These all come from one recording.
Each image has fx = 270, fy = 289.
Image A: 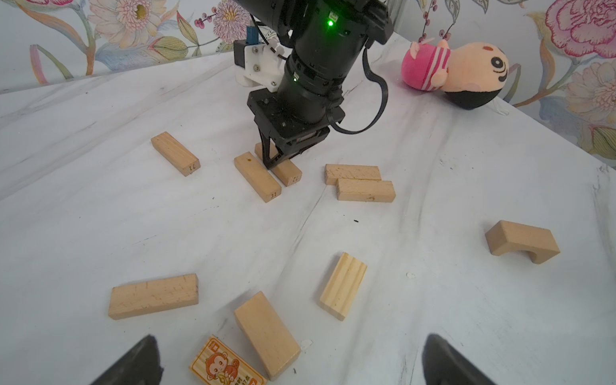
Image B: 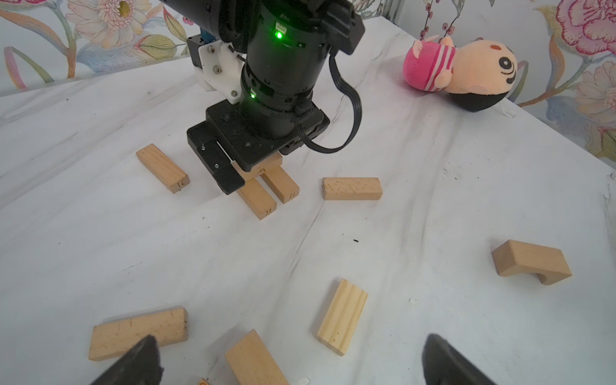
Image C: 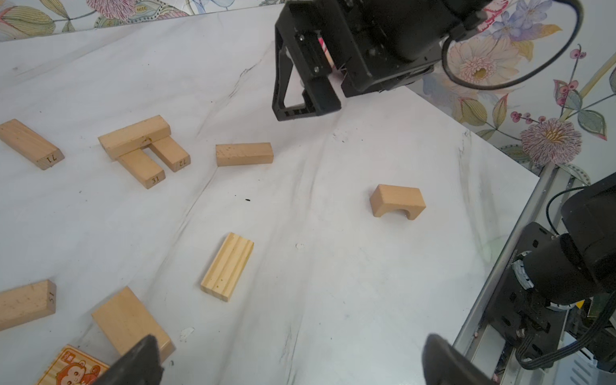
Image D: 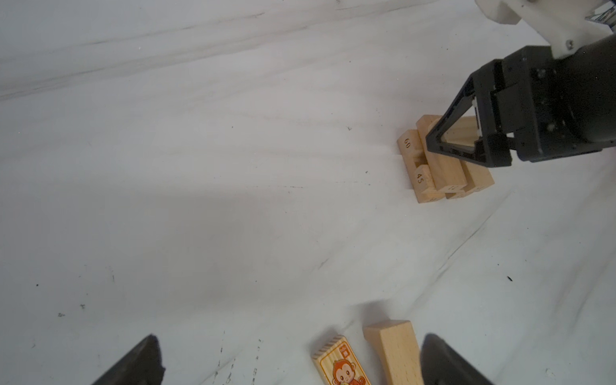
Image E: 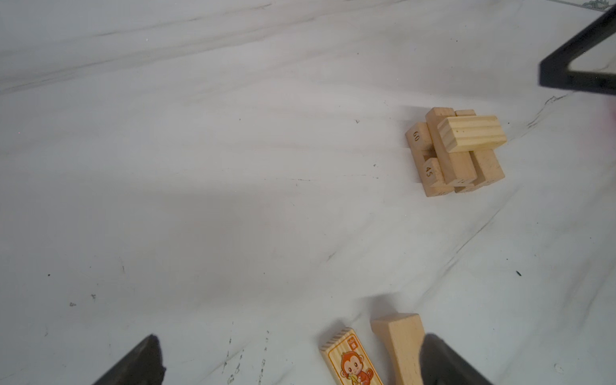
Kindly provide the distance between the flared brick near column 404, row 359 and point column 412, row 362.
The flared brick near column 404, row 359 and point column 412, row 362 sit about 0.7 cm from each other.
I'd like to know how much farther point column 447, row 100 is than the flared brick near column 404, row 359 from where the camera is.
The extra depth of point column 447, row 100 over the flared brick near column 404, row 359 is 15.7 cm.
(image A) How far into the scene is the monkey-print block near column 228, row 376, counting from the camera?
The monkey-print block near column 228, row 376 has a depth from the camera of 21.2 cm.
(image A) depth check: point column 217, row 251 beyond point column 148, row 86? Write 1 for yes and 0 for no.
0
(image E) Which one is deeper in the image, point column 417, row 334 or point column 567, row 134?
Seen from the camera, of point column 567, row 134 and point column 417, row 334 the further one is point column 567, row 134.
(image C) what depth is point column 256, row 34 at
The camera depth at point column 256, row 34 is 59.5 cm.
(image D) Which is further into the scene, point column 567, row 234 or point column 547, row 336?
Between point column 567, row 234 and point column 547, row 336, the more distant from the lens is point column 567, row 234.
